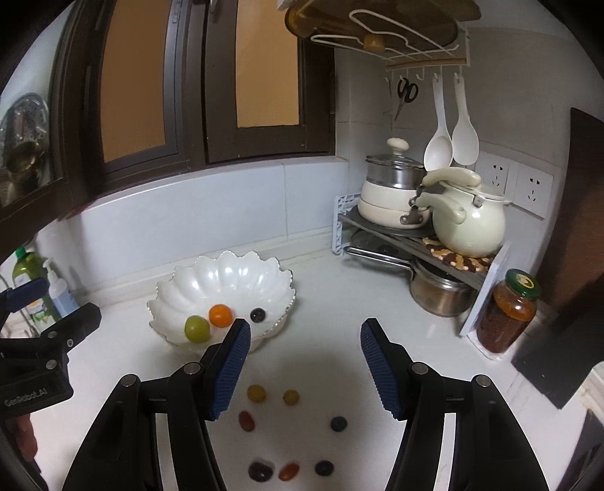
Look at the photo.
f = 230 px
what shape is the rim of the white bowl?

scalloped, like petals

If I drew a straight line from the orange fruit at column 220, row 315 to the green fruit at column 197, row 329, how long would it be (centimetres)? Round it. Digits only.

5

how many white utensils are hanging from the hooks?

two

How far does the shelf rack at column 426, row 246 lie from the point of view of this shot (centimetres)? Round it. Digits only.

40

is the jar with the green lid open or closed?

closed

